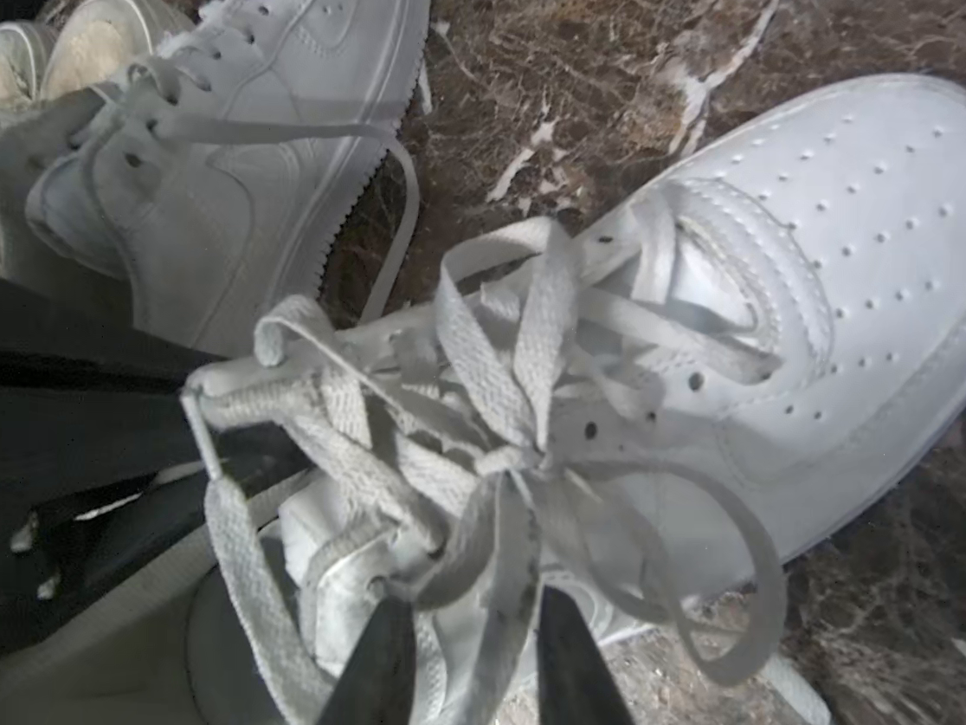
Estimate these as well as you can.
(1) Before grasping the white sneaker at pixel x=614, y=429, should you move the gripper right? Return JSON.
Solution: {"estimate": true}
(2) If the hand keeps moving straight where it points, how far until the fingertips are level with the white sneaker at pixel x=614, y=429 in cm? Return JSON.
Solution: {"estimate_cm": 4.0}
